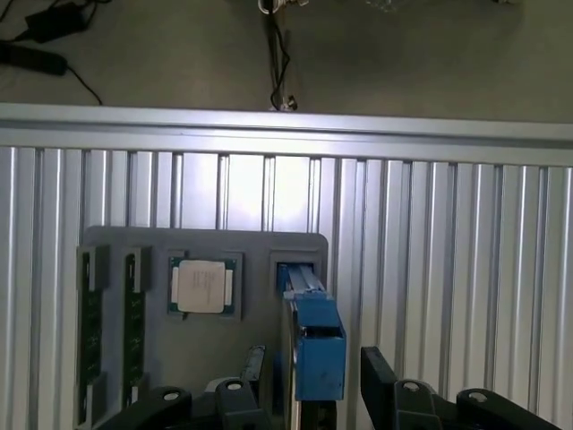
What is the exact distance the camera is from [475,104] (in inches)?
45.33

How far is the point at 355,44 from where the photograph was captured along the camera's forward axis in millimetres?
1148

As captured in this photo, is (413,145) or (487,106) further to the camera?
(487,106)

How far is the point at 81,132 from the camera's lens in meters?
0.299

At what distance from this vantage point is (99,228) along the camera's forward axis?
0.961 ft

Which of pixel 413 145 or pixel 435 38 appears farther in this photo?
pixel 435 38

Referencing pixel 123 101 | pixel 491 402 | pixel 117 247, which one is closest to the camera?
pixel 491 402

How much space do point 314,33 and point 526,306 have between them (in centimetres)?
109.2

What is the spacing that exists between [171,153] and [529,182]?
31.2cm

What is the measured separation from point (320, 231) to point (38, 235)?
0.246 meters

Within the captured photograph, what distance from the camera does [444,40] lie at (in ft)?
3.789

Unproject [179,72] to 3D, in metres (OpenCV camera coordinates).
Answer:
(-0.347, -0.480, 1.144)

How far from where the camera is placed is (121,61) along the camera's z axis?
1138 millimetres

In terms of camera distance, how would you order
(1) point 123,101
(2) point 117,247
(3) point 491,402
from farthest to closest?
1. (1) point 123,101
2. (2) point 117,247
3. (3) point 491,402

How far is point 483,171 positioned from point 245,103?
955 mm

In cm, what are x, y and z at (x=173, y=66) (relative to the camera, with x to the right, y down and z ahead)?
(-36.8, -49.8, 114.4)

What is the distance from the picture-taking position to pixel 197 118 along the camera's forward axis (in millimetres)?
299

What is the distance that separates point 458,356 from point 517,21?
1.319 meters

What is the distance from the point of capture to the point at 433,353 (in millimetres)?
304

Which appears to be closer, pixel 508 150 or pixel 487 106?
pixel 508 150

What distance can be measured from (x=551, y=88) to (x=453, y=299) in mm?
1239

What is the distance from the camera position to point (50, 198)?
0.301 meters

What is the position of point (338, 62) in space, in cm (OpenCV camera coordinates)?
(17.3, -51.3, 114.6)
